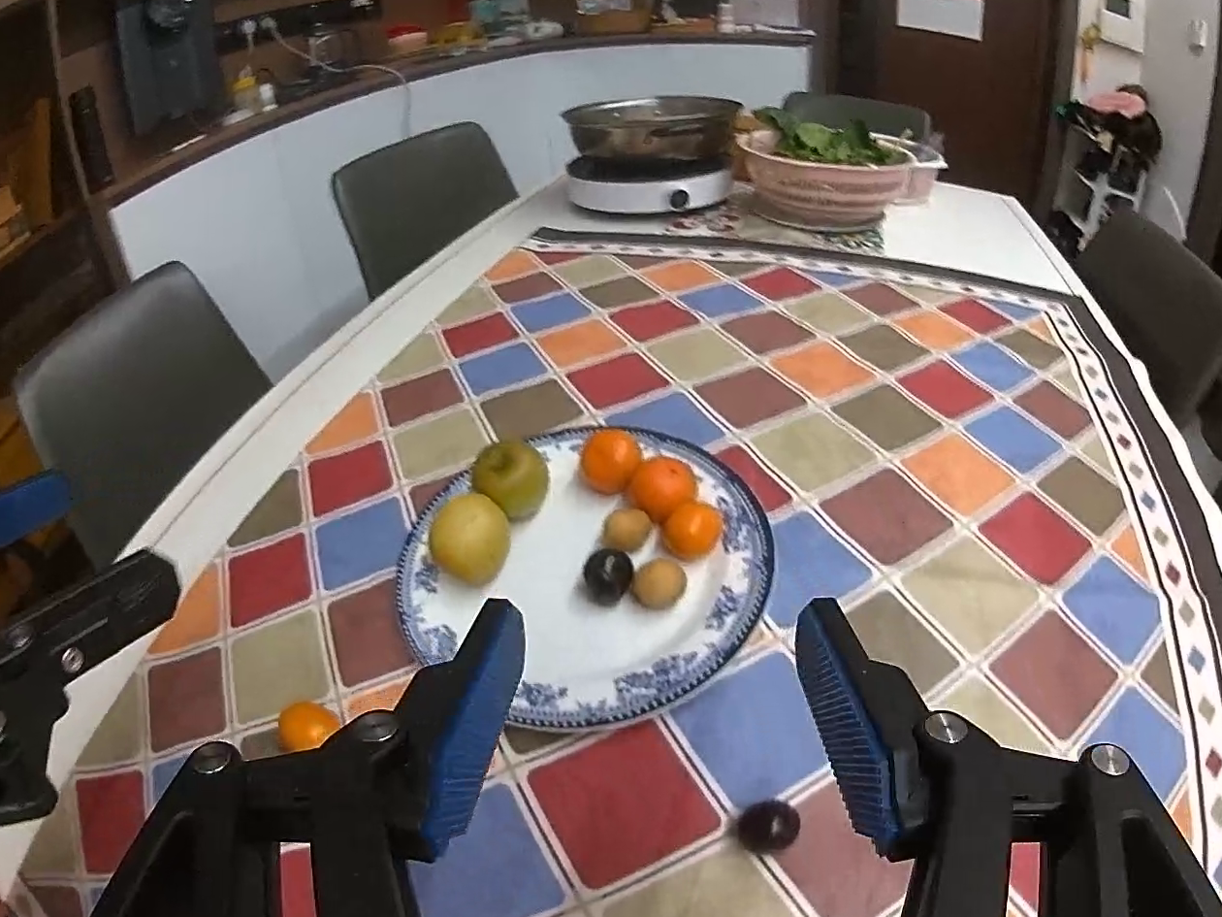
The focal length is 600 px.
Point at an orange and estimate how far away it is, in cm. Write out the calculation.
Position in the image: (610, 453)
Edges: (592, 487), (625, 431)
Apparent size = √((625 - 592)² + (487 - 431)²) = 65 px
Real size ≈ 4.0 cm
Depth = focal length · real size / apparent size = 600 · 4.0 / 65 = 36.9 cm
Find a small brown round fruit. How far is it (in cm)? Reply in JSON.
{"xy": [659, 580], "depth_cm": 30.6}
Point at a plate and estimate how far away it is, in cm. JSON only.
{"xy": [599, 664], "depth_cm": 28.9}
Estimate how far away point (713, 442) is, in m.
0.422
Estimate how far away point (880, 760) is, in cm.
7.0
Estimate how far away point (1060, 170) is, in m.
1.671
